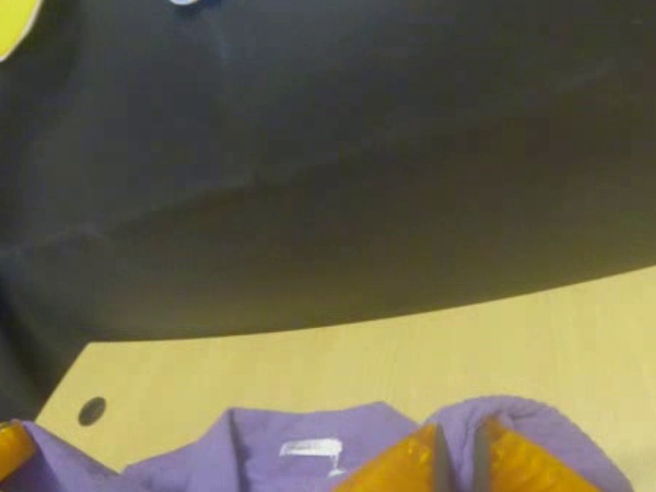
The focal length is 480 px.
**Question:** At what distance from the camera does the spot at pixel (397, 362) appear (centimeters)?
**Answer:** I'd estimate 38.4 cm.

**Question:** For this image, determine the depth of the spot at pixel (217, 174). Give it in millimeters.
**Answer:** Depth: 421 mm.

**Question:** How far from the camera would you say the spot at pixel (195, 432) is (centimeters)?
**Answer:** Around 41.6 cm.

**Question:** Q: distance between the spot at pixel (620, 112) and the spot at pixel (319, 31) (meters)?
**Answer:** 0.222 m or so.

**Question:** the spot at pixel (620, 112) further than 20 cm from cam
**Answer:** yes

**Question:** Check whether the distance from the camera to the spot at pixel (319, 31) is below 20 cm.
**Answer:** no

